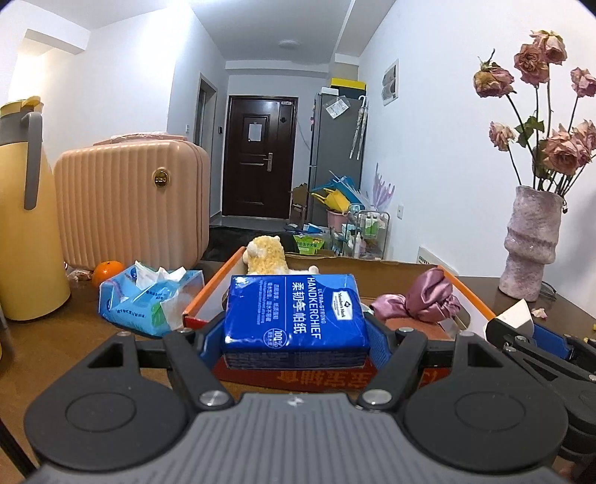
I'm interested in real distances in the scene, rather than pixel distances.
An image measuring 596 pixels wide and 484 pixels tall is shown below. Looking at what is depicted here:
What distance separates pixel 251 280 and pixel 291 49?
13.828 ft

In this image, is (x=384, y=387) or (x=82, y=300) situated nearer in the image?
(x=384, y=387)

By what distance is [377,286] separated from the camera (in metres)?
0.43

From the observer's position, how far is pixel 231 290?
0.14 m

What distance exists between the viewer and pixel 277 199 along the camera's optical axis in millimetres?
4606

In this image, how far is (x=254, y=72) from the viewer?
12.788ft

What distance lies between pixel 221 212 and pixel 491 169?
14.174 feet

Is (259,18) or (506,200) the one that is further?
(259,18)

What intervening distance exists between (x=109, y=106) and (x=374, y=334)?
10.449 ft

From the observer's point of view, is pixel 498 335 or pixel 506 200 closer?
pixel 498 335

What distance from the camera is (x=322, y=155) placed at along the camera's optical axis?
2805 mm

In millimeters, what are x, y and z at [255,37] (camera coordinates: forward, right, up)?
(2878, -551, 2785)

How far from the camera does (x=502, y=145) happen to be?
451 mm

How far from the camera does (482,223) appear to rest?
89.7 cm

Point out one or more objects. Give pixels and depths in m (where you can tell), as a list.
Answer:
- pink satin scrunchie [421,298]: 0.301 m
- light blue wipes pack [149,298]: 0.296 m
- blue handkerchief tissue pack [294,317]: 0.131 m
- yellow jug [22,216]
- pink suitcase [130,201]: 0.379 m
- orange cardboard box [209,294]: 0.277 m

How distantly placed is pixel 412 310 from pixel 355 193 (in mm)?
2054

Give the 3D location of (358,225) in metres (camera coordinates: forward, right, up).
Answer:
(1.982, 0.444, 0.165)

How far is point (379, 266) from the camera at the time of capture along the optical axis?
0.43 m
